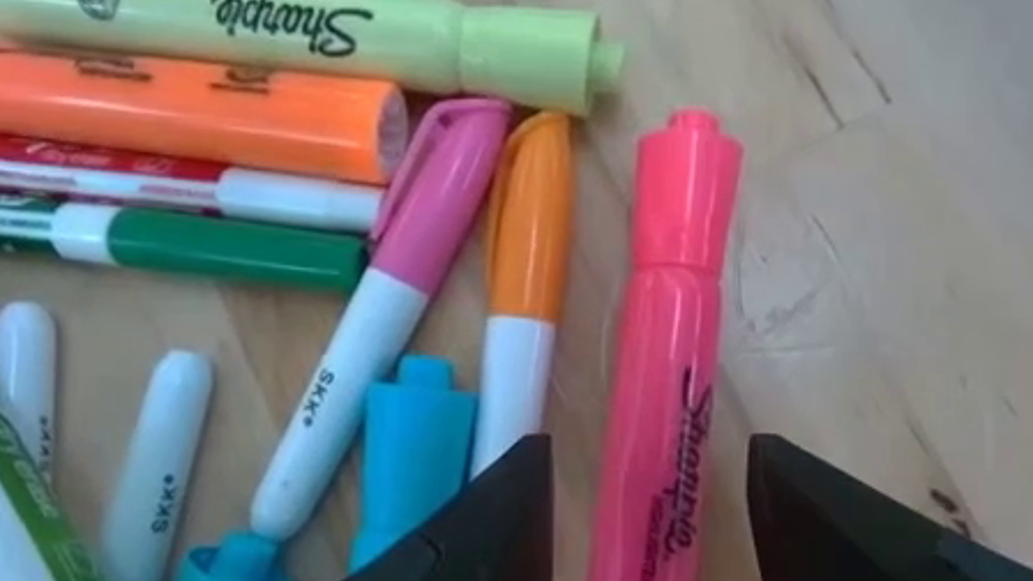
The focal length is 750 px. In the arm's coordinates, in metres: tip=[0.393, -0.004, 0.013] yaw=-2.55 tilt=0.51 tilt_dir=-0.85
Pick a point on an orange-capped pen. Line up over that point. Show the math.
Orange-capped pen: pixel (522, 280)
Going straight down, the gripper lands at: (650, 458)
Offset right in the picture: about -0.022 m
Offset up in the picture: about 0.030 m
Picture right, in the arm's axes = (cos(yaw), sin(yaw)) = (cos(-2.55), sin(-2.55)) = (-0.830, -0.558)
Picture up, in the arm's axes = (-sin(yaw), cos(yaw)) = (0.558, -0.830)
Move = offset right * picture right + offset up * picture up = -0.022 * (-0.830, -0.558) + 0.030 * (0.558, -0.830) = (0.035, -0.013) m
Target = tip + move = (0.393, -0.004) + (0.035, -0.013) = (0.428, -0.017) m
Length of the move = sqrt(0.035^2 + (-0.013)^2) = 0.037 m
Lined up to begin with (within 0.02 m)? 0.037 >= 0.02, so no
